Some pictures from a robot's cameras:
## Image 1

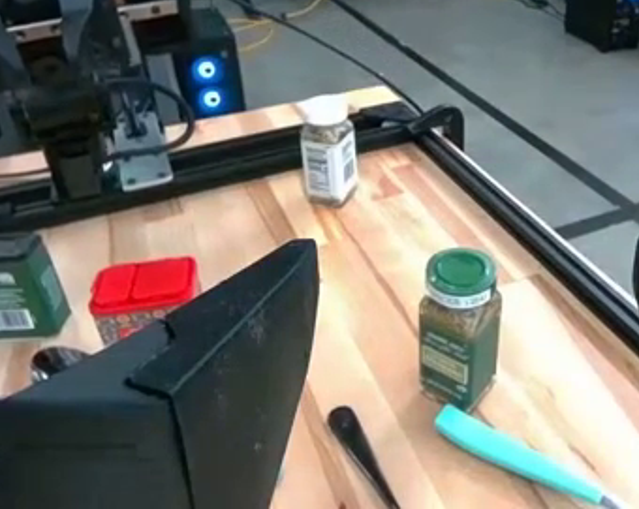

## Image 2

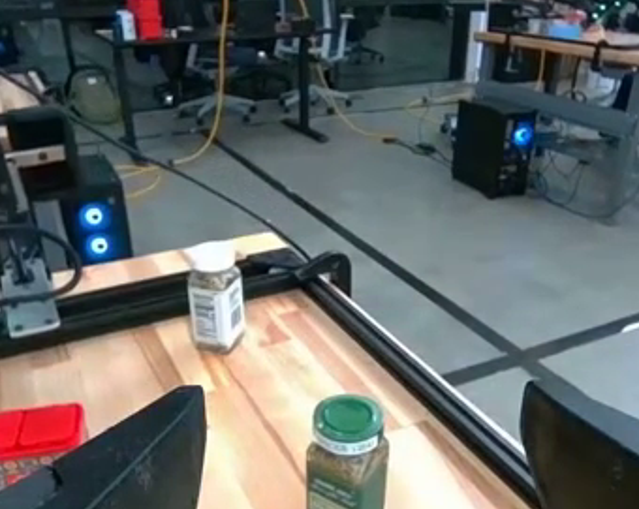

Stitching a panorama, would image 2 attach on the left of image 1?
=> no
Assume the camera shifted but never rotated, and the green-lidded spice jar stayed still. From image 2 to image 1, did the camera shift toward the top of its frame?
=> no
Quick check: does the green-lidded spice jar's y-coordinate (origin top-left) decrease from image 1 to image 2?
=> no
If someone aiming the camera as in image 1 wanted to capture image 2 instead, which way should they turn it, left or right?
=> right
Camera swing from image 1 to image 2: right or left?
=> right
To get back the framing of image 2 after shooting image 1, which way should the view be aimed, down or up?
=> up
